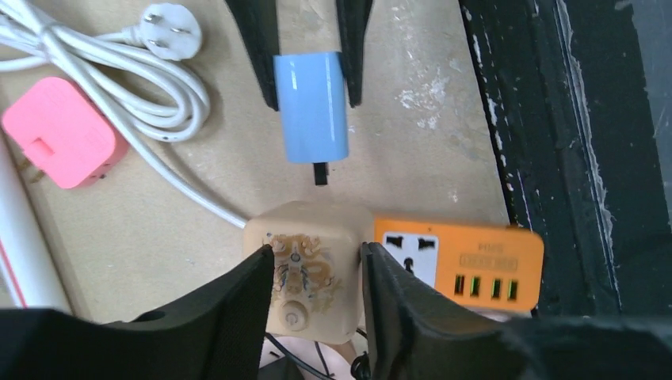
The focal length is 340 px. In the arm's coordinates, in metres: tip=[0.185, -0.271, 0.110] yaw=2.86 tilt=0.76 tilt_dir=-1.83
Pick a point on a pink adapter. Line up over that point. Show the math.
Pink adapter: pixel (70, 142)
Spot straight below the gripper: (323, 246)
Gap right in the image ≈ -0.174 m
Gap up in the image ≈ 0.050 m
Image right, in the arm's axes = (cos(yaw), sin(yaw)) = (cos(2.86), sin(2.86)) = (-0.961, 0.278)
Image up, in the arm's axes = (-sin(yaw), cos(yaw)) = (-0.278, -0.961)
Move = gap right · image right + gap up · image up = -0.174 · (-0.961, 0.278) + 0.050 · (-0.278, -0.961) = (0.153, -0.096) m
Goal = tip + move = (0.185, -0.271) + (0.153, -0.096) = (0.338, -0.367) m
Length of the move = √(0.153² + (-0.096)²) = 0.181 m
Lined up already (within 0.02 m)? 0.181 ≥ 0.02, so no
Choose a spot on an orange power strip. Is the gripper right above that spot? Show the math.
Orange power strip: pixel (477, 261)
Spot straight below the gripper: (323, 246)
Gap right in the image ≈ 0.097 m
Gap up in the image ≈ -0.027 m
Image right, in the arm's axes = (cos(yaw), sin(yaw)) = (cos(2.86), sin(2.86)) = (-0.961, 0.278)
Image up, in the arm's axes = (-sin(yaw), cos(yaw)) = (-0.278, -0.961)
Move = gap right · image right + gap up · image up = 0.097 · (-0.961, 0.278) + (-0.027) · (-0.278, -0.961) = (-0.086, 0.053) m
Goal = tip + move = (0.185, -0.271) + (-0.086, 0.053) = (0.099, -0.218) m
Length of the move = √((-0.086)² + 0.053²) = 0.101 m
Lined up (within 0.02 m)? 0.101 ≥ 0.02, so no
